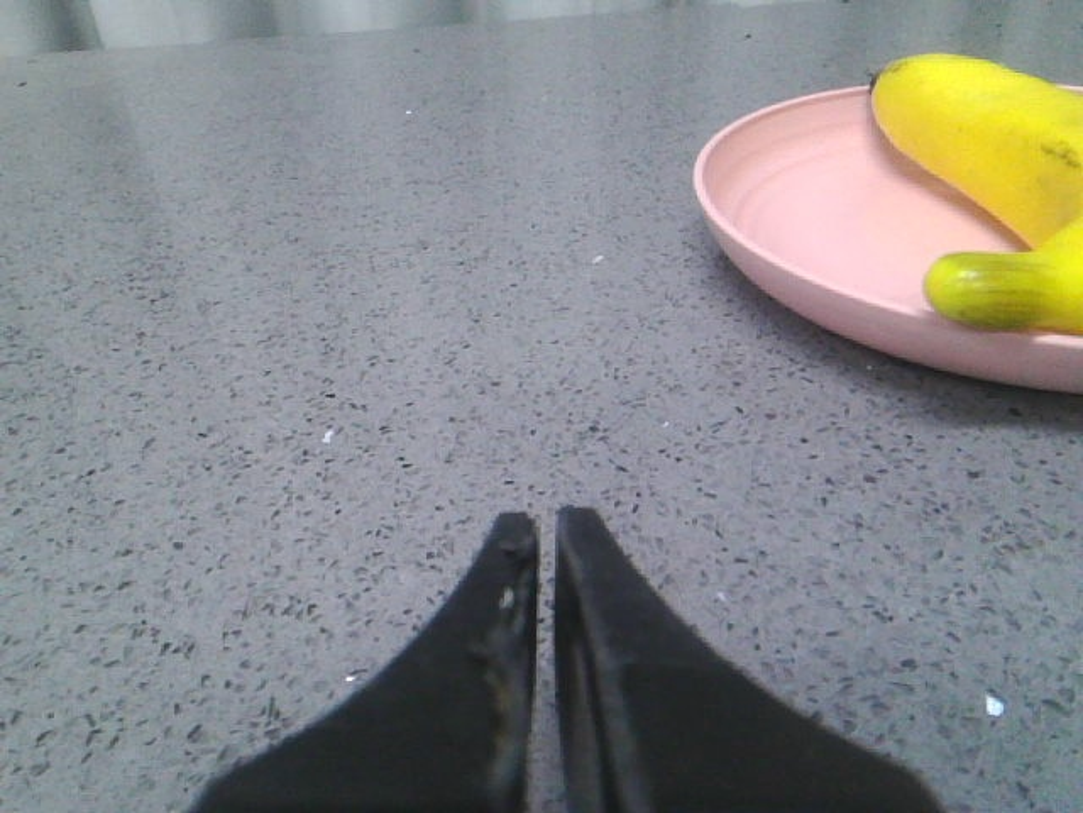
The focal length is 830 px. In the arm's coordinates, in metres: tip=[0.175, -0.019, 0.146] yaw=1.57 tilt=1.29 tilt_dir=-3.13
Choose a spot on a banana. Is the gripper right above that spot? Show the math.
Banana: pixel (990, 127)
Where the gripper would land: (537, 767)
Offset right in the picture: about 0.144 m
Offset up in the picture: about 0.188 m
Picture right, in the arm's axes = (cos(yaw), sin(yaw)) = (cos(1.57), sin(1.57)) = (0.001, 1.000)
Picture up, in the arm's axes = (-sin(yaw), cos(yaw)) = (-1.000, 0.001)
Move = offset right * picture right + offset up * picture up = 0.144 * (0.001, 1.000) + 0.188 * (-1.000, 0.001) = (-0.188, 0.144) m
Target = tip + move = (0.175, -0.019) + (-0.188, 0.144) = (-0.013, 0.125) m
Distance to move = sqrt((-0.188)^2 + 0.144^2) = 0.237 m
Lined up (within 0.02 m)? 0.237 >= 0.02, so no
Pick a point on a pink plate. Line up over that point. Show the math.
Pink plate: pixel (818, 210)
Where the gripper would land: (537, 767)
Offset right in the picture: about 0.102 m
Offset up in the picture: about 0.207 m
Picture right, in the arm's axes = (cos(yaw), sin(yaw)) = (cos(1.57), sin(1.57)) = (0.001, 1.000)
Picture up, in the arm's axes = (-sin(yaw), cos(yaw)) = (-1.000, 0.001)
Move = offset right * picture right + offset up * picture up = 0.102 * (0.001, 1.000) + 0.207 * (-1.000, 0.001) = (-0.207, 0.102) m
Target = tip + move = (0.175, -0.019) + (-0.207, 0.102) = (-0.032, 0.083) m
Distance to move = sqrt((-0.207)^2 + 0.102^2) = 0.231 m
Lined up to begin with (within 0.02 m)? 0.231 >= 0.02, so no
